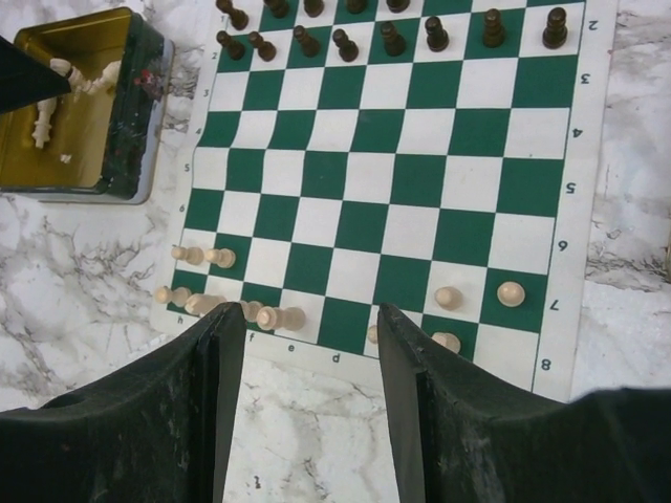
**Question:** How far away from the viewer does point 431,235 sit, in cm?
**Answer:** 31.8

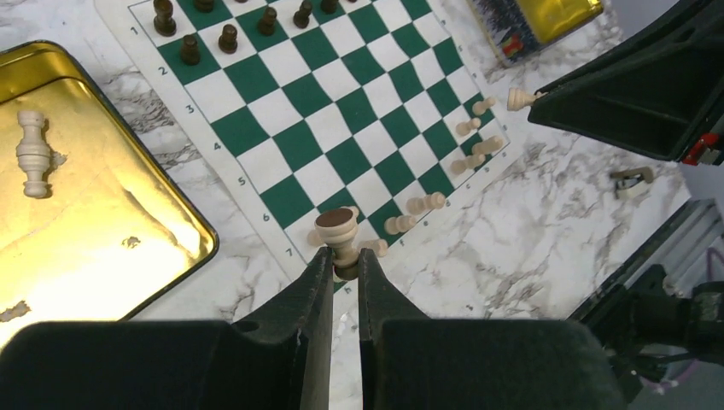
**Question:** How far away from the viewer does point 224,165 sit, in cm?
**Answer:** 31.1

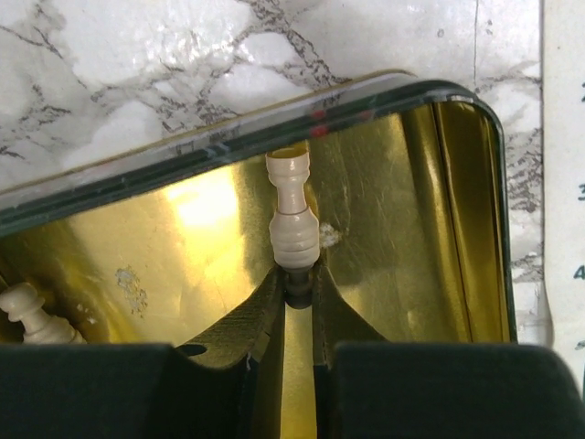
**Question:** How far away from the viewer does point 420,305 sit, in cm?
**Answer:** 16.1

